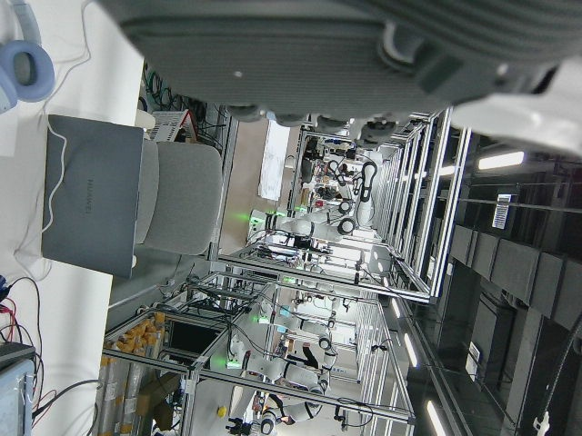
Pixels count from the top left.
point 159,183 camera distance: 127.1 centimetres.
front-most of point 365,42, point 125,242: Point 365,42.
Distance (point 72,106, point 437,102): 97.3 centimetres.
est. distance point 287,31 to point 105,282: 111.8 centimetres.
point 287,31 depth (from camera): 8.9 centimetres.
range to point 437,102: 10.0 centimetres.
